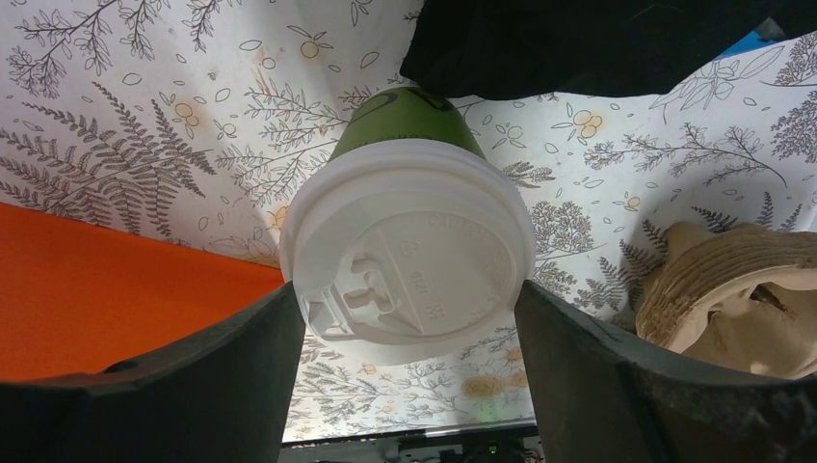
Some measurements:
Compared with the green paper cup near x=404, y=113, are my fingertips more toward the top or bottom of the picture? bottom
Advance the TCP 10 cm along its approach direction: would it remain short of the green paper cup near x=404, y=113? no
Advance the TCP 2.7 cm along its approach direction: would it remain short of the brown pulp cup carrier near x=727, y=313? yes
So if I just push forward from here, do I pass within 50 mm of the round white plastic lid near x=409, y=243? yes
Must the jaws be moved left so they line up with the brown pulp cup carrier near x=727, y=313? no
